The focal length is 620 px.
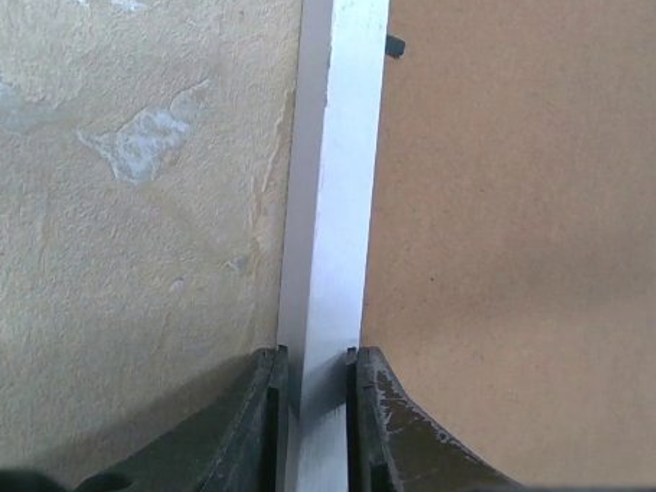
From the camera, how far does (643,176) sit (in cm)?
21.5

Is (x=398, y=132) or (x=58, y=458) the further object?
(x=398, y=132)

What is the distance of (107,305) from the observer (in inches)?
5.22

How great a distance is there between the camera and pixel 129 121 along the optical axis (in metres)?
0.131

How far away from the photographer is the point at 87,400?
132 millimetres

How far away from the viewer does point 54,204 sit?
125 mm

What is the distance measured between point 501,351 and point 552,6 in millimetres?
105

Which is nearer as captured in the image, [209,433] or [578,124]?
[209,433]

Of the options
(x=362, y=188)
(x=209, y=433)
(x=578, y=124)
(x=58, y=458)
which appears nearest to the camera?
(x=209, y=433)

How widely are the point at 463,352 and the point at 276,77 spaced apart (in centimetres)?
9.3

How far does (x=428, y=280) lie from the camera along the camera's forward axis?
6.65 inches

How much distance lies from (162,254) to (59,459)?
0.048 metres

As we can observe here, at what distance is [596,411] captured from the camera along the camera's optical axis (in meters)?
0.215

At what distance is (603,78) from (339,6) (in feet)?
0.335

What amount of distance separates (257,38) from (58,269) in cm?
6.7

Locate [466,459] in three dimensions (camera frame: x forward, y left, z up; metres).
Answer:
(0.082, -0.019, -0.029)

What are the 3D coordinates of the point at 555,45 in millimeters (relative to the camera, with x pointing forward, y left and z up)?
(186, -69, 61)

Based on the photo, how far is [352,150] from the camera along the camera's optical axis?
5.92 inches

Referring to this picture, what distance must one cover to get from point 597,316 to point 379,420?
0.140 m

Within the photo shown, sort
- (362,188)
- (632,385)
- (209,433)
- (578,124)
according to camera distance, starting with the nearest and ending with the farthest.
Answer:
(209,433) → (362,188) → (578,124) → (632,385)

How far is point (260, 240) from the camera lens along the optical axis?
15.0 cm

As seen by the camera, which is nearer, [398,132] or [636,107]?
[398,132]

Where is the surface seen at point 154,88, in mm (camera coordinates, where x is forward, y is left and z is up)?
(134, 37, 33)
